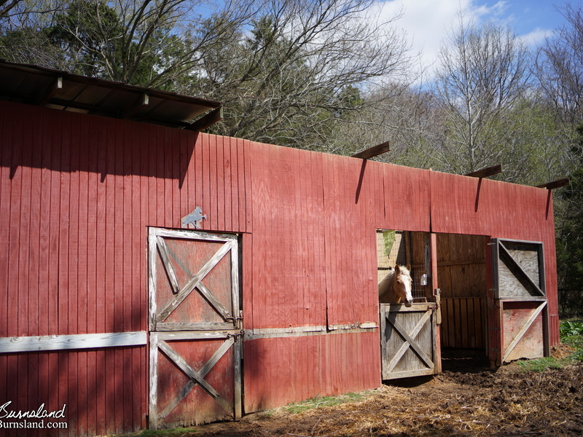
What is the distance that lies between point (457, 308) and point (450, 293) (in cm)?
37

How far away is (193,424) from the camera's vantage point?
6585 millimetres

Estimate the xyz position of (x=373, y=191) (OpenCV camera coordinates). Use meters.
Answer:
(1.29, -0.42, 8.90)

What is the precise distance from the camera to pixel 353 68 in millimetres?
13666

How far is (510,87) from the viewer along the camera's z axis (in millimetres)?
21995

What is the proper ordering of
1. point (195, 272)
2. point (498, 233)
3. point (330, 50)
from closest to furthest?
point (195, 272) → point (498, 233) → point (330, 50)

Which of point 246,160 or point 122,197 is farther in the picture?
point 246,160

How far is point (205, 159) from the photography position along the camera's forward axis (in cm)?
717

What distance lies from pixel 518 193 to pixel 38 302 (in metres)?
9.21

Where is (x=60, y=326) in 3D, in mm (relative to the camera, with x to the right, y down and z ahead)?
(-2362, 1108, 5782)

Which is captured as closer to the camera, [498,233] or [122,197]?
[122,197]

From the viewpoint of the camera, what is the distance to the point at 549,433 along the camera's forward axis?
5.75m

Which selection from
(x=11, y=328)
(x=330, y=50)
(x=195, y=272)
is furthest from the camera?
(x=330, y=50)

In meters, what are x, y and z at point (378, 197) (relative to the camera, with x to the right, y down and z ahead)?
(1.38, -0.33, 8.95)

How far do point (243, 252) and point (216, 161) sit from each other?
123cm

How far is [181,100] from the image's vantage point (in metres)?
6.31

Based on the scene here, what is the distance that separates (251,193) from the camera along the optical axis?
24.7 feet

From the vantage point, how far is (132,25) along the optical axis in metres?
12.8

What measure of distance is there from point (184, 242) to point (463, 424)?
3817 millimetres

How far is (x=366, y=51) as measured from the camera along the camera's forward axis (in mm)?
13713

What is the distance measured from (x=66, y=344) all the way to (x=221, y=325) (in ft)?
6.14

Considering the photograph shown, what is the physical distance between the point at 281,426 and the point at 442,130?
19452 millimetres

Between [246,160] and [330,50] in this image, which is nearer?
[246,160]
